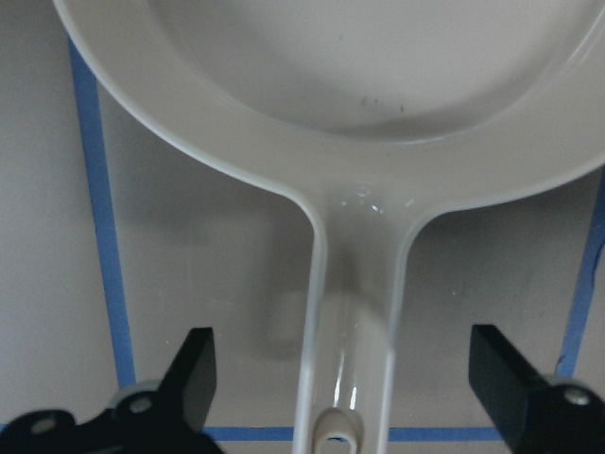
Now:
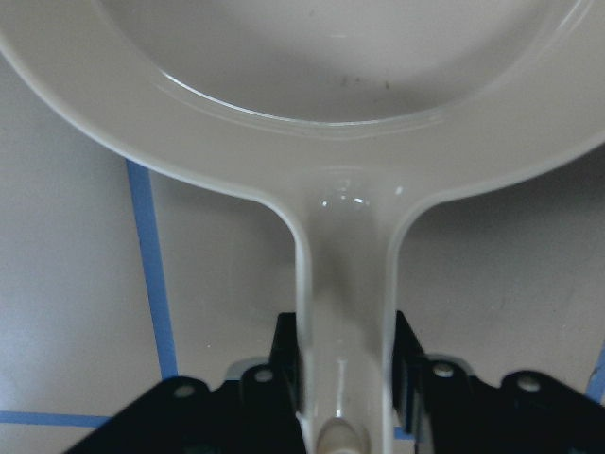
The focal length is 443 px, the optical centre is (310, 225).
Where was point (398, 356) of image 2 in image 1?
on the gripper
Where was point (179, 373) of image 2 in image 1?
[135, 372]
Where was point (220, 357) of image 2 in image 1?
hidden
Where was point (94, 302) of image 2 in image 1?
[46, 294]
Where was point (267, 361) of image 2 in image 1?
on the gripper
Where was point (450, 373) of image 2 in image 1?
on the gripper
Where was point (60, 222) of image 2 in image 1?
[12, 208]
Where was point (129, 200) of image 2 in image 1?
[86, 183]
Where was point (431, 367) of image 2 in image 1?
on the gripper
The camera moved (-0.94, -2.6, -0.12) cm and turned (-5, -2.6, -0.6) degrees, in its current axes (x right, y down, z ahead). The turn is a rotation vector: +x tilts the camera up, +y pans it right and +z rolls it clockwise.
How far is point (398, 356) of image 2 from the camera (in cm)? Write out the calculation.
In image 1: it moves with the camera, so can't triangulate
Depth ≈ 12.6 cm
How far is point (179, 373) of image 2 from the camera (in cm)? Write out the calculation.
In image 1: (135, 372)
Lens distortion: small
Without the rotation = (135, 372) rotated by (5, 2.6, 0.6) degrees = (160, 327)
Disparity in y = 327 − 373 = -46 px
Pixels from centre = 327 − 225 = 102 px
Depth = (focal length × move down − pixels from centre × move ahead) ÷ disparity = (443 × (-2.6) − 102 × (-0.12)) ÷ (-46) = (-1151.8 − (-12.24)) ÷ (-46) = -1139.56 ÷ (-46) = 24.8 cm
